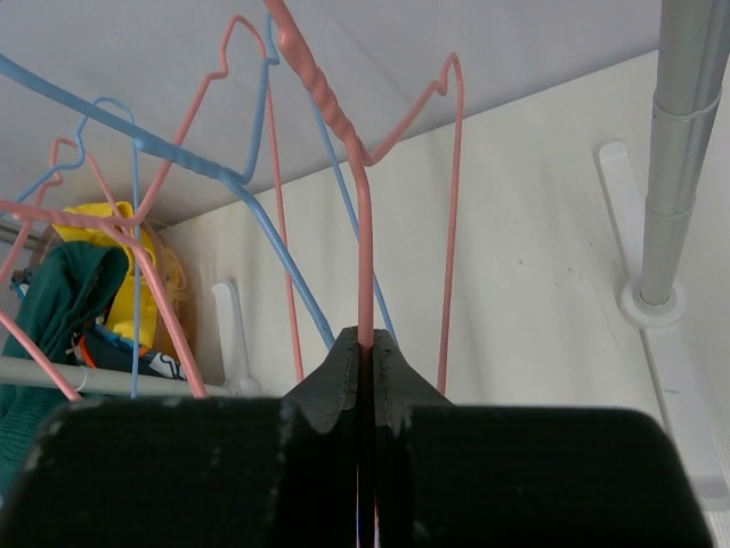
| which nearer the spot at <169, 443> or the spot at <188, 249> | the spot at <169, 443> |
